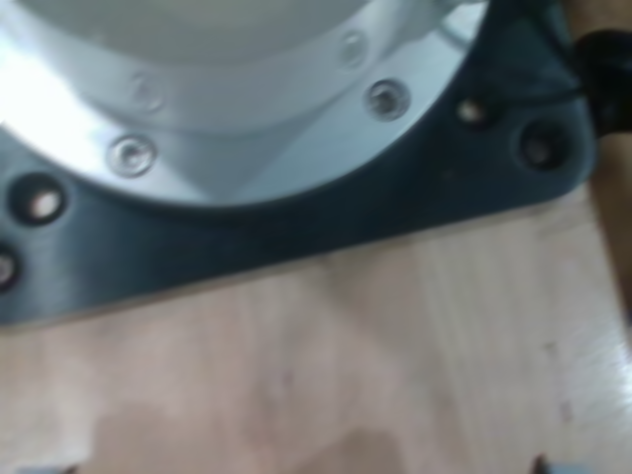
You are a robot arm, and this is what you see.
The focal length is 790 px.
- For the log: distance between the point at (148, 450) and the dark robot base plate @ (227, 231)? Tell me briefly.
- Around 5.1 cm, point to point.
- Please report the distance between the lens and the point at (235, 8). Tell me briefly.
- Roughly 12.9 cm.
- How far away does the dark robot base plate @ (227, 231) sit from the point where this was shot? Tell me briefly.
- I'd estimate 17.8 cm.
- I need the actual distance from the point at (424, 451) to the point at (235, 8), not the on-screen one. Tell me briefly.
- Roughly 10.5 cm in a straight line.
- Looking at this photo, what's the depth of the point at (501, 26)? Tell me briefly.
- I'd estimate 18.9 cm.
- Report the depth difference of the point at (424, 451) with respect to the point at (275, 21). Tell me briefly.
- 4.4 cm behind.
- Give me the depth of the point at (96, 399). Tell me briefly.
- 17.4 cm.
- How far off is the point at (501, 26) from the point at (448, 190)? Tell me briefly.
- I'd say 4.1 cm.
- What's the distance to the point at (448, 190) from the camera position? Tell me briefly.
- It's about 18.2 cm away.
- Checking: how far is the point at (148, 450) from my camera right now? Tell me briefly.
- The camera is 17.4 cm from the point at (148, 450).
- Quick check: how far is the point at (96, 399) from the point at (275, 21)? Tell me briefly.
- roughly 9.2 cm
